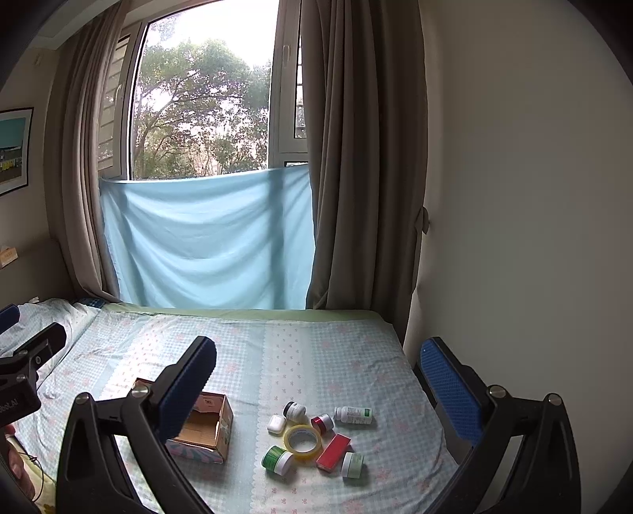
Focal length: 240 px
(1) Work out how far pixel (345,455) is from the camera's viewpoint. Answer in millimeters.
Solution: 442 mm
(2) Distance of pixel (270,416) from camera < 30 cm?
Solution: nope
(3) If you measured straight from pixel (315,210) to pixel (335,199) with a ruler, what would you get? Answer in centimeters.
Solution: 11.5 cm
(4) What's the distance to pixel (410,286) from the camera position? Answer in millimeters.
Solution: 1021 mm
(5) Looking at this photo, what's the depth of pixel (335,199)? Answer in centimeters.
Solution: 88.9 cm
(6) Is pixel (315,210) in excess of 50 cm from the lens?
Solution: yep
